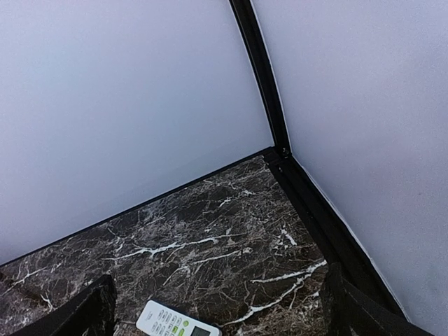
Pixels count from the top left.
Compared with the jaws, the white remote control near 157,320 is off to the left.
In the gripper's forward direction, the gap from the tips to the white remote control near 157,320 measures 12 cm.
